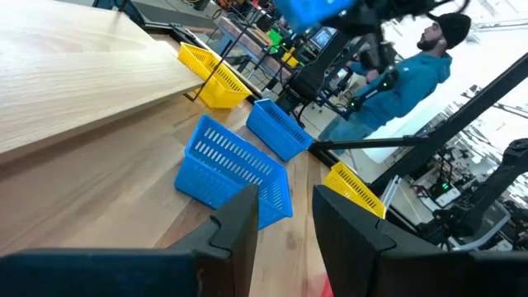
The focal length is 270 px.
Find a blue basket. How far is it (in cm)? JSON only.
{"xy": [270, 123], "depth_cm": 57.4}
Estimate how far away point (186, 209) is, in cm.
30.3
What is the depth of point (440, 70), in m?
1.598
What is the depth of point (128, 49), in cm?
39.9
